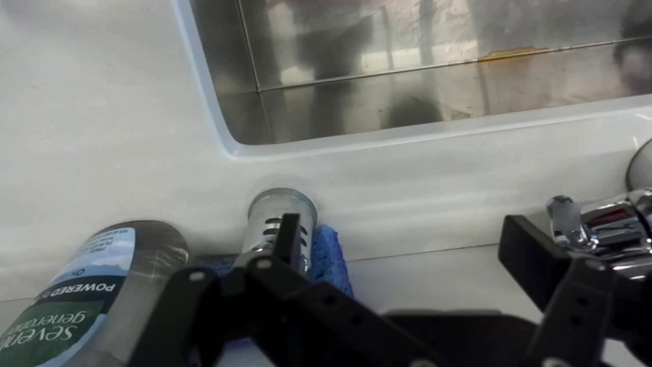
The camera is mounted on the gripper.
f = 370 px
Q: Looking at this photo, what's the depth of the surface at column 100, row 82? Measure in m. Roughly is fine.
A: 0.20 m
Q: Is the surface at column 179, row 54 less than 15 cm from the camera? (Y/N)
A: N
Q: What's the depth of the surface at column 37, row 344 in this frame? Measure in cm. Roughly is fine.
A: 16 cm
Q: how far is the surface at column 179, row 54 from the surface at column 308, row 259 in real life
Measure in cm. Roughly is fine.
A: 13 cm
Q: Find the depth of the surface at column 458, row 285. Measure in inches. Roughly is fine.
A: 10 in
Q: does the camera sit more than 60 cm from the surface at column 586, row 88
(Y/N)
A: N
